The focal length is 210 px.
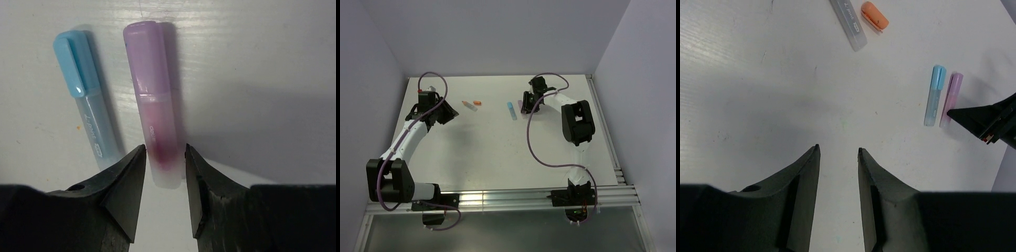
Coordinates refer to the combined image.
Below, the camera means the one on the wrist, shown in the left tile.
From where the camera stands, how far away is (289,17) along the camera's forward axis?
0.325ft

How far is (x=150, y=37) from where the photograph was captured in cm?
11.4

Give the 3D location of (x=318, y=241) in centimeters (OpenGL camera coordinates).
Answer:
(2.0, -1.6, -2.8)

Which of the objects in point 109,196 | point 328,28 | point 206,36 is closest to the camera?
point 109,196

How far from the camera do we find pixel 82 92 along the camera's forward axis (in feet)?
0.484

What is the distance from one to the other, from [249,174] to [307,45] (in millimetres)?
85

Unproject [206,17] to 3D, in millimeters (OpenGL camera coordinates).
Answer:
(19, 59, -113)

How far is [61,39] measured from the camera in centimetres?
13.6

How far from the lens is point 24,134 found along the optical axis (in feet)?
0.743

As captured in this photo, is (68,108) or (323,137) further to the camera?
(68,108)

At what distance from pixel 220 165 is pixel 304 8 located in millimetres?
102

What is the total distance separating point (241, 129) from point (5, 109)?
24.2 centimetres

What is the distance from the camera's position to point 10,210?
3.2 cm

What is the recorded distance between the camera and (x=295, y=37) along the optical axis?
0.332 feet

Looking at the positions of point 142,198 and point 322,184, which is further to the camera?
point 142,198

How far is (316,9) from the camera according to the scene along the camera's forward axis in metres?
0.094

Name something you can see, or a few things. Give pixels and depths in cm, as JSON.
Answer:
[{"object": "blue pen", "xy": [89, 105], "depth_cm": 15.3}, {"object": "pink pen", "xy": [152, 105], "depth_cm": 13.2}]
